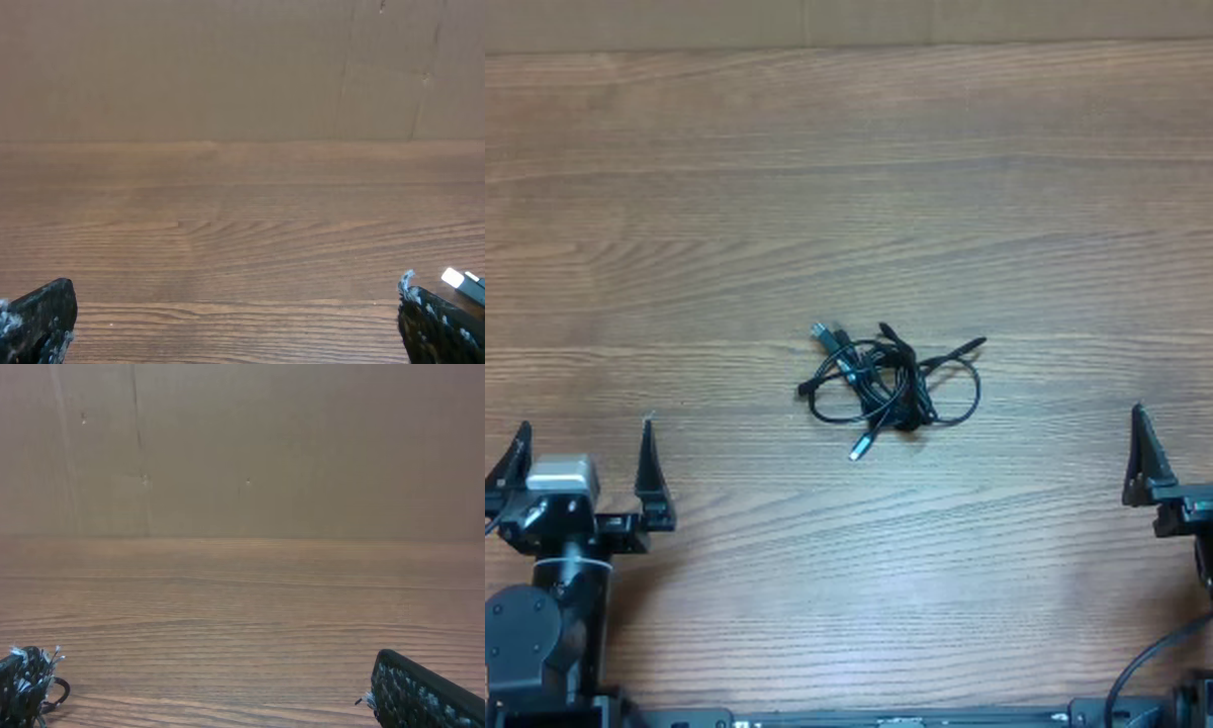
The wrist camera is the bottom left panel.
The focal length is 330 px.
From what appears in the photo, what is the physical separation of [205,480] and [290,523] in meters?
0.175

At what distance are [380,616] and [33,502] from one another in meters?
0.630

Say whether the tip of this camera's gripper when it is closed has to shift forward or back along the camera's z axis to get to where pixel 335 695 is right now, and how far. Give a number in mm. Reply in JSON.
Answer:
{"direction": "forward", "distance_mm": 214}

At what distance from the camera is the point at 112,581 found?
47.9 cm

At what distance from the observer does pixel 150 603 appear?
432 mm

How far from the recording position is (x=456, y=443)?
0.556 meters

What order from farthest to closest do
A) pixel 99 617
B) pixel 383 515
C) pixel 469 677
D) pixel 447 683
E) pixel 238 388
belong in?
pixel 383 515 > pixel 238 388 > pixel 99 617 > pixel 469 677 > pixel 447 683

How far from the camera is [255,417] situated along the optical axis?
0.542 m

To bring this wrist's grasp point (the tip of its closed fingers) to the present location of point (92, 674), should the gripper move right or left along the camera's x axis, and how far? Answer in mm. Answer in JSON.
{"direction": "left", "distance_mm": 143}

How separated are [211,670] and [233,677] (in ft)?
0.078

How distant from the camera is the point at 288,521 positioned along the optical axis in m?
0.616

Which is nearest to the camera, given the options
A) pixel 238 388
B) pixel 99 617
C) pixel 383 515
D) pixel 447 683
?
pixel 447 683

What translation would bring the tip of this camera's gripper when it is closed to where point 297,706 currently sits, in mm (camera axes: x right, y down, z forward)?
(57, 108, 202)

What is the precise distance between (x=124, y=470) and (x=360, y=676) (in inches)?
19.35

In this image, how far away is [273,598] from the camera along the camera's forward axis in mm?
447

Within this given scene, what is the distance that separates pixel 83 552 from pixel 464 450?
0.665 m

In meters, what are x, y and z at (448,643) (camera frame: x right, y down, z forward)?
(0.223, 0.106, 0.375)

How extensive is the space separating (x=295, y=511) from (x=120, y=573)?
325mm

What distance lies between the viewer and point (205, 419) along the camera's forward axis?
545 mm

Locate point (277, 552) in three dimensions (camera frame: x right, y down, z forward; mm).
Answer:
(58, 11, 572)

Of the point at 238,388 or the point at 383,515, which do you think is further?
the point at 383,515

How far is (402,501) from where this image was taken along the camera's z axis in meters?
0.598

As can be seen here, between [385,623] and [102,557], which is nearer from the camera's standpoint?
[385,623]

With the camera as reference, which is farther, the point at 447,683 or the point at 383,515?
the point at 383,515

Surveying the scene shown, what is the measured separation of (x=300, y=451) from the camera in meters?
0.565

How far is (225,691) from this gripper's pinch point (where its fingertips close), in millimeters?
236

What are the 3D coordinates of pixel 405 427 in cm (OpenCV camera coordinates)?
(26.0, -18.9, 54.7)
